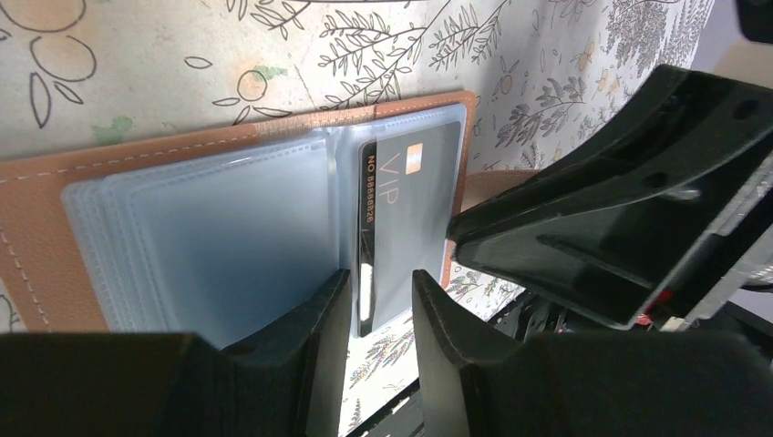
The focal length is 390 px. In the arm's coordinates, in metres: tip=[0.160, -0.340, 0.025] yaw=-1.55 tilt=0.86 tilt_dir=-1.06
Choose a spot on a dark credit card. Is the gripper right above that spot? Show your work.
Dark credit card: pixel (415, 200)
Going straight down, the gripper lands at: (364, 261)
Offset right in the image ~ 0.029 m
Offset up in the image ~ 0.016 m
Image right, in the arm's axes = (cos(yaw), sin(yaw)) = (cos(-1.55), sin(-1.55)) = (0.021, -1.000)
Image up, in the arm's axes = (-sin(yaw), cos(yaw)) = (1.000, 0.021)
Move = offset right * image right + offset up * image up = 0.029 * (0.021, -1.000) + 0.016 * (1.000, 0.021) = (0.017, -0.029) m
New position = tip + move = (0.160, -0.340) + (0.017, -0.029) = (0.177, -0.369) m
Distance to move = sqrt(0.017**2 + (-0.029)**2) = 0.034 m
Lined up (within 0.02 m)? 0.034 >= 0.02, so no
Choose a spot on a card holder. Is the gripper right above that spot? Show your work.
Card holder: pixel (36, 246)
Going straight down, the gripper lands at: (364, 261)
Offset right in the image ~ -0.087 m
Offset up in the image ~ 0.045 m
Image right, in the arm's axes = (cos(yaw), sin(yaw)) = (cos(-1.55), sin(-1.55)) = (0.021, -1.000)
Image up, in the arm's axes = (-sin(yaw), cos(yaw)) = (1.000, 0.021)
Move = offset right * image right + offset up * image up = -0.087 * (0.021, -1.000) + 0.045 * (1.000, 0.021) = (0.043, 0.088) m
New position = tip + move = (0.160, -0.340) + (0.043, 0.088) = (0.203, -0.252) m
Distance to move = sqrt(0.043**2 + 0.088**2) = 0.098 m
Lined up (within 0.02 m)? 0.098 >= 0.02, so no
